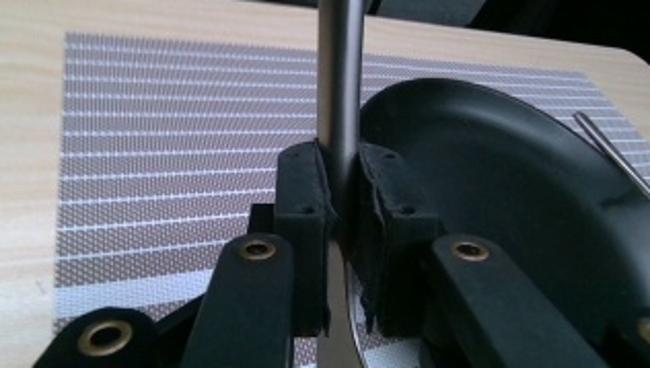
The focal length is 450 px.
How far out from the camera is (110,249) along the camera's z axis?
0.176 m

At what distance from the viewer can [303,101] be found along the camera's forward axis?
272mm

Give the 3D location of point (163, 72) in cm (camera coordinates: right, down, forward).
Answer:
(-9.2, -6.3, 24.6)

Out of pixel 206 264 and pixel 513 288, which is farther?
pixel 206 264

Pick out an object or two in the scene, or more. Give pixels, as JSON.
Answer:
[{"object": "knife", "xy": [342, 38]}]

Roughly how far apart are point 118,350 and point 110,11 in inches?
10.40

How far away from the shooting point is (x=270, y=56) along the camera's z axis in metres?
0.289

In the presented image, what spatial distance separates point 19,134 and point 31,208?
0.133ft

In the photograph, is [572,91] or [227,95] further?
[572,91]

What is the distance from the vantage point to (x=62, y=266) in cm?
16.6

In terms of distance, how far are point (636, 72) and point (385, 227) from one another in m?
0.544

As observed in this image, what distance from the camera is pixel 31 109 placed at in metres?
0.201

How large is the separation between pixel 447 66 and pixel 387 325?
12.43 inches

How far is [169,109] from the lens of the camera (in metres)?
0.231

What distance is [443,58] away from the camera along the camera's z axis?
36.8 centimetres

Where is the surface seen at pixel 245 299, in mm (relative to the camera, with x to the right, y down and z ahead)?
(-11, 16, 62)

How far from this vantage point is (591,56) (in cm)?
48.3

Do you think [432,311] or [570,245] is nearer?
[432,311]
